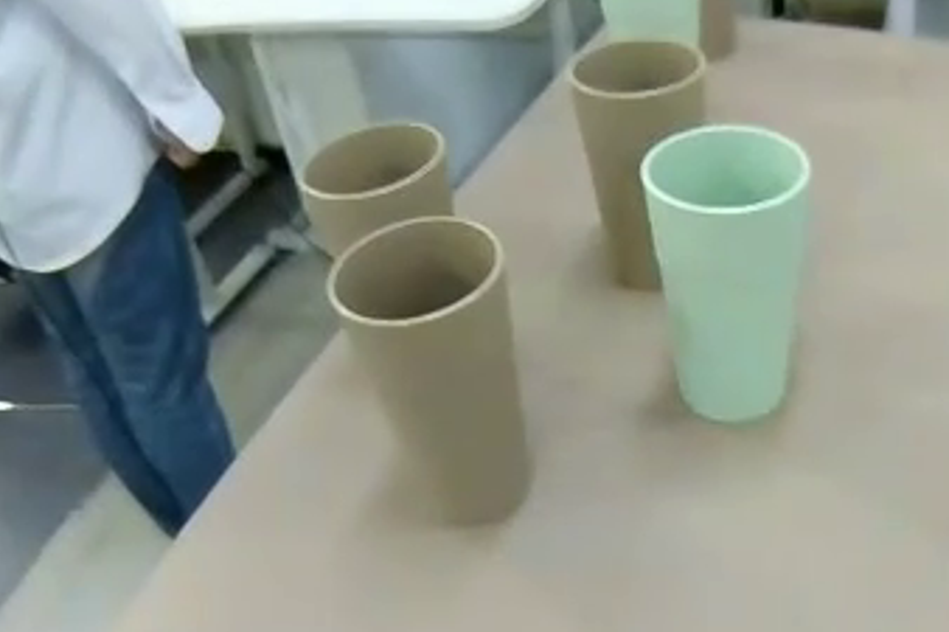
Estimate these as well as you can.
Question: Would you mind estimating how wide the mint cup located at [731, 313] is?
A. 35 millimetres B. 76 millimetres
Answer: B

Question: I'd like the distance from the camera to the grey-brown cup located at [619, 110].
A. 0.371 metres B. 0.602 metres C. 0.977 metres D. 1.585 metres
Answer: B

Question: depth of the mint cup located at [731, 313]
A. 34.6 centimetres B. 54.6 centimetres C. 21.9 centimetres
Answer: B

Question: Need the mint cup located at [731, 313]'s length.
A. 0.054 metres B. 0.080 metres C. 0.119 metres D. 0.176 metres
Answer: D

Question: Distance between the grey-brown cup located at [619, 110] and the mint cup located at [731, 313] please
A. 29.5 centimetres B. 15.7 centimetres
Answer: B

